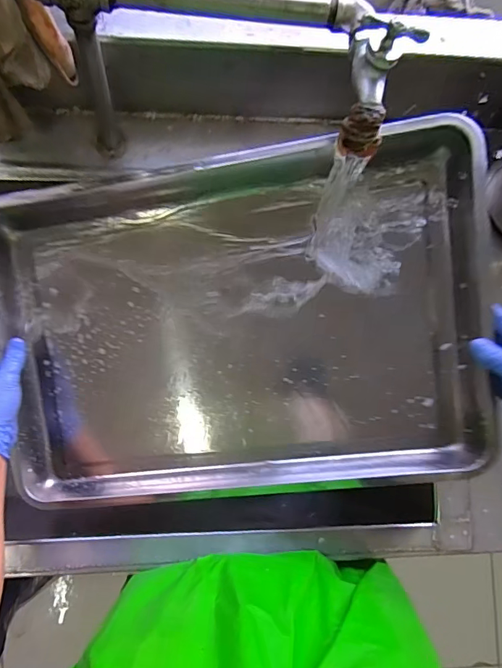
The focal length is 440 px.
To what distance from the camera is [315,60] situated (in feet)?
1.976

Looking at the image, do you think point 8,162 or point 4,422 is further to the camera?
point 8,162

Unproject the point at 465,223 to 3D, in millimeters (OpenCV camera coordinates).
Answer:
(231, -111, 526)

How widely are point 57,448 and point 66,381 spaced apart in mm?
96

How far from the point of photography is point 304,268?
0.569m

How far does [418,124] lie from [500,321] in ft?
0.737

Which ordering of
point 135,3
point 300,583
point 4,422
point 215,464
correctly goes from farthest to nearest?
point 215,464 > point 4,422 > point 135,3 > point 300,583

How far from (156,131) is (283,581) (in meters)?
0.567

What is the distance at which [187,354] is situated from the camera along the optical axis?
0.579 metres

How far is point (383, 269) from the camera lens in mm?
561

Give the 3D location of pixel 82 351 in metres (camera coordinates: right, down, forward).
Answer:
(-0.230, 0.029, 0.588)

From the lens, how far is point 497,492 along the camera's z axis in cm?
59.6

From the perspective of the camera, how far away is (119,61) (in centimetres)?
56.2

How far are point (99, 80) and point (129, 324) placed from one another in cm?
26.1

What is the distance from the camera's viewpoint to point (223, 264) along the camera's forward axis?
57.3 centimetres

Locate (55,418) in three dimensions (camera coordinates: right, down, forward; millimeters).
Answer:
(-271, 121, 584)

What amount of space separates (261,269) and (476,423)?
1.022 ft

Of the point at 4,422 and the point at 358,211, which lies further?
the point at 358,211

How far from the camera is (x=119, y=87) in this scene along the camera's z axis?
583mm

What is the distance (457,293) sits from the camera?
0.538m

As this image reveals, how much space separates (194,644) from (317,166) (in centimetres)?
51.7

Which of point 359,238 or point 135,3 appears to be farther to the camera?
point 359,238

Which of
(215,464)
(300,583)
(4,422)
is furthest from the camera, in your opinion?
(215,464)
